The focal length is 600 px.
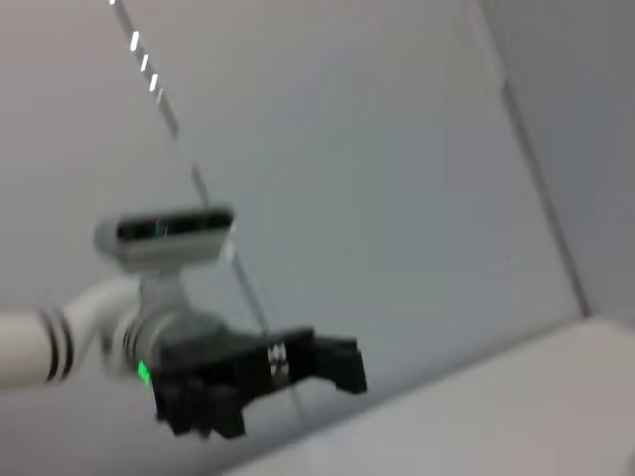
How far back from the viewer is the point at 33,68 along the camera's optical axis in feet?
2.256

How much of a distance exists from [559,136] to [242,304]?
432 millimetres

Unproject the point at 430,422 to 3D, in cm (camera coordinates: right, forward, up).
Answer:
(12.5, 71.2, -21.6)

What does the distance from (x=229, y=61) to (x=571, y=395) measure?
53.9 cm

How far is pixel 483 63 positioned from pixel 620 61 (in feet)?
0.699

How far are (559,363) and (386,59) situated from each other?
427 mm

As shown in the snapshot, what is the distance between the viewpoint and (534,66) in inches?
27.12

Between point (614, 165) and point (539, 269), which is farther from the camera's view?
point (539, 269)

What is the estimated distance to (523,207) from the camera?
796mm

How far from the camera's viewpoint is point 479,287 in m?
0.805

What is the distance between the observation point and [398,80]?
0.748m

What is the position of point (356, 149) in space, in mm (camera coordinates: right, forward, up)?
(41, 752, 113)

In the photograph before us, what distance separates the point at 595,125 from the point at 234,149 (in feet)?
1.331

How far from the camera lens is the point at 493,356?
2.693ft

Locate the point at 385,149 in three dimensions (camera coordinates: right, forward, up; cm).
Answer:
(7.7, 75.8, 11.4)

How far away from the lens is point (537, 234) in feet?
2.641

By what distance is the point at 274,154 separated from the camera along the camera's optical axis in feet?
2.426

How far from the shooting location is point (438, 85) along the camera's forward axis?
0.757 m

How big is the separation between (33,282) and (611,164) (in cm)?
66.8
